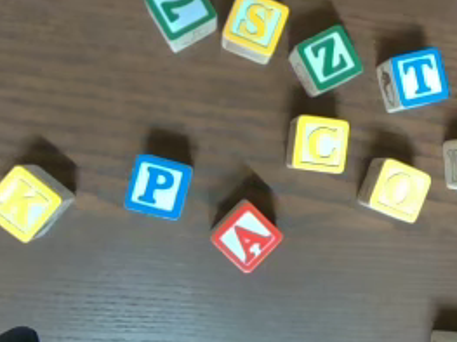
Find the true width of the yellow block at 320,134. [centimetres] 3.2 centimetres
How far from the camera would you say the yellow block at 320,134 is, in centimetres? 31.9 centimetres
